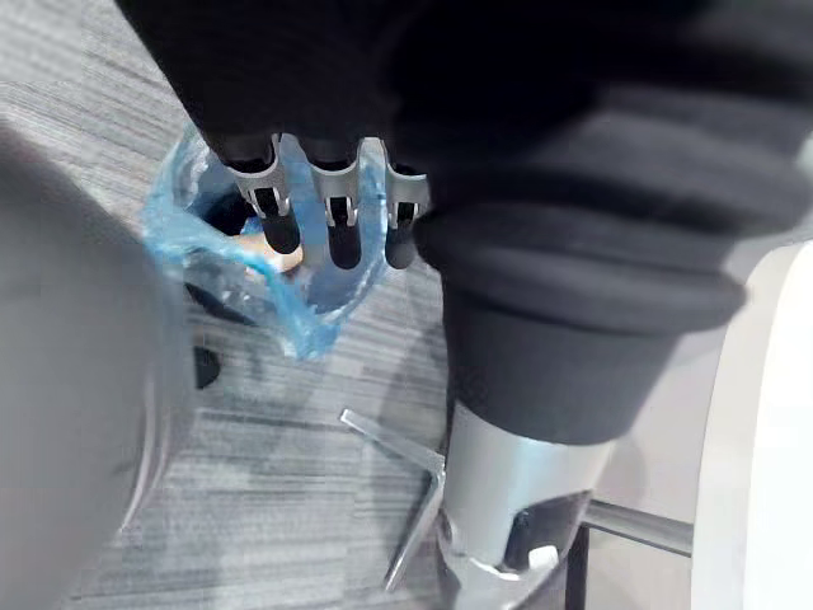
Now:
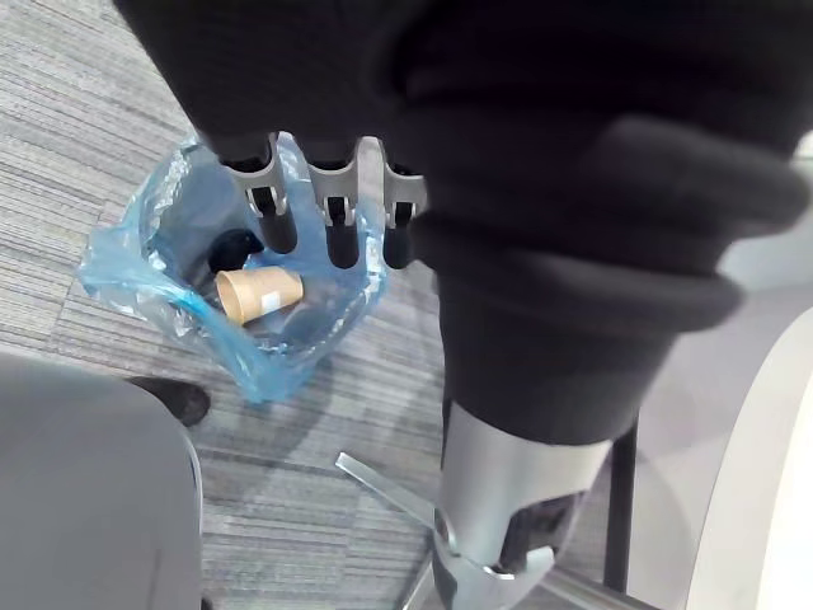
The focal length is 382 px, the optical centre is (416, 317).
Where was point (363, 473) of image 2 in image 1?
[366, 426]
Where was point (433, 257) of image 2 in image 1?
on the gripper
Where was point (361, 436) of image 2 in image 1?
[361, 393]
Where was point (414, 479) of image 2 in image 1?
[411, 430]
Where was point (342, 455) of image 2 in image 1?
[346, 411]
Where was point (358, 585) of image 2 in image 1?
[367, 525]
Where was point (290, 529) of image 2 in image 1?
[303, 480]
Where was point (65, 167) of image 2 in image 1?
[47, 127]
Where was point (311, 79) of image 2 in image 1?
on the gripper
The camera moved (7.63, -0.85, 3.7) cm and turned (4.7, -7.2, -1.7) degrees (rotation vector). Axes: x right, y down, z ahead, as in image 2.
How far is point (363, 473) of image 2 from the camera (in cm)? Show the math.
In image 1: (366, 426)
Lens distortion: small
Corrected for the turn = (366, 426) rotated by (-4.7, 7.2, 1.7) degrees = (410, 459)
Shift in x = 410 − 363 = 47 px
Pixels from centre = 410 − 416 = -6 px
Depth = (focal length × move right − pixels from centre × move ahead) / shift = (382 × 7.63 − (-6) × 3.7) / 47 = (2914.66 − (-22.2)) / 47 = 2936.86 / 47 = 62.5 cm
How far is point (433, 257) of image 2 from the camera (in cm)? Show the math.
In image 1: it moves with the camera, so can't triangulate
Depth ≈ 6.5 cm
